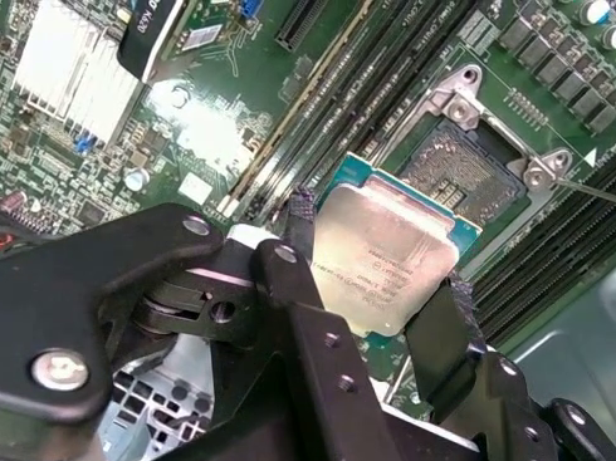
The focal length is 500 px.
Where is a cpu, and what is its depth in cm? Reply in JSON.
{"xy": [391, 251], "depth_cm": 14.3}
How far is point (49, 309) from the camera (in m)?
0.067
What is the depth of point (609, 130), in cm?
21.1
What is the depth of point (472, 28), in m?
0.194
